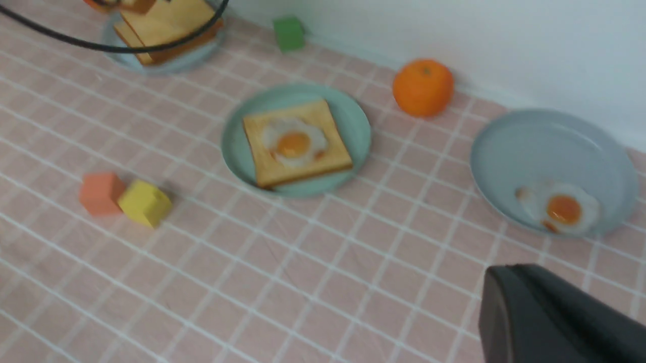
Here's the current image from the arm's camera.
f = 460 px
**Question:** From the camera's view, is the claim 'the orange block @ 104,187 is not right of the egg @ 294,141' mistaken?
**Answer:** no

**Question:** Nudge the orange block @ 104,187 a little rightward in the picture: are the egg @ 294,141 and the orange block @ 104,187 then further apart or closer together?
**Answer:** closer together

**Question:** If a slot were cut just big enough for the green plate @ 285,96 to pass through lying flat, could the orange block @ 104,187 also pass through it?
**Answer:** yes

